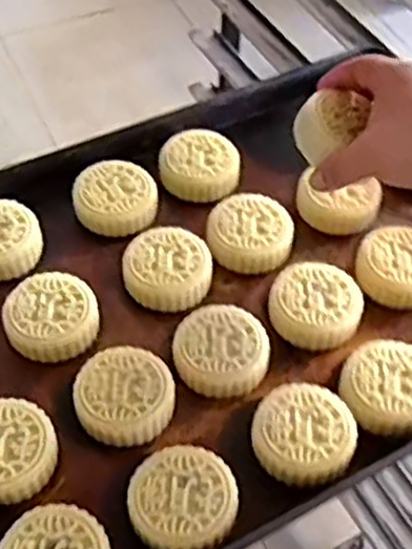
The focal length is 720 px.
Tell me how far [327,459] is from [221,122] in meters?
0.385

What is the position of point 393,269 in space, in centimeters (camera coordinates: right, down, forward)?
(15.2, -0.3, 59.1)

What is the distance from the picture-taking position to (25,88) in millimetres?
2260

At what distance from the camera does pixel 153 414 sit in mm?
504

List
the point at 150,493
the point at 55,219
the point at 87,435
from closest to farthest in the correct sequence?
1. the point at 150,493
2. the point at 87,435
3. the point at 55,219

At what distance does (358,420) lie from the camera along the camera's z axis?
50.8 cm

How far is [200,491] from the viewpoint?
45.5cm

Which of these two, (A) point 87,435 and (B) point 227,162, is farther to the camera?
(B) point 227,162

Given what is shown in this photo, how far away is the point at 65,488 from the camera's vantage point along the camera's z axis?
48.6 cm

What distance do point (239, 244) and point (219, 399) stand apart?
0.140 metres

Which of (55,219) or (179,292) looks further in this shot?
(55,219)

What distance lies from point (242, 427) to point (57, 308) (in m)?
0.169

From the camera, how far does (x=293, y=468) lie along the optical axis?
47.5 centimetres

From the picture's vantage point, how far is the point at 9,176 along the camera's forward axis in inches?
25.53

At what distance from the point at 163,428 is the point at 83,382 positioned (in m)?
0.066

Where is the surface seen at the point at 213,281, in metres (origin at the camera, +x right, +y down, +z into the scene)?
(0.007, 0.007, 0.611)

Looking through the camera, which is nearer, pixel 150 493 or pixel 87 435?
pixel 150 493

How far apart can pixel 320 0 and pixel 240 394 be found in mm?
551

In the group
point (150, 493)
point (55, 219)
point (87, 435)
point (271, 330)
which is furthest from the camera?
point (55, 219)

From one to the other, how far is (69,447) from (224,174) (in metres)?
0.292

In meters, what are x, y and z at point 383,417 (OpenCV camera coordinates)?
(0.126, 0.102, 0.504)

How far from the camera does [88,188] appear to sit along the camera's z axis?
0.643m

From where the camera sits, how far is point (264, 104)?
2.480ft
